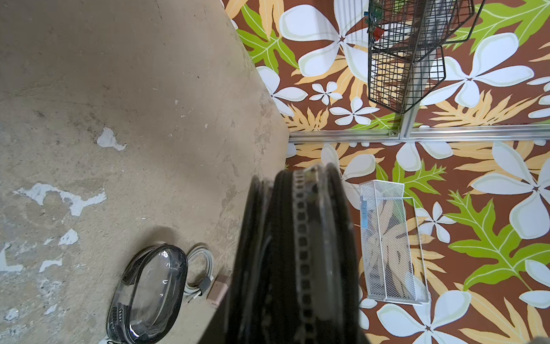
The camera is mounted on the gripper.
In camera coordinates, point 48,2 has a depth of 20 cm.
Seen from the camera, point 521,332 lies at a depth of 50 cm.
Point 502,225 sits 58 cm from the camera.
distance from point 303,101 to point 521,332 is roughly 73 cm
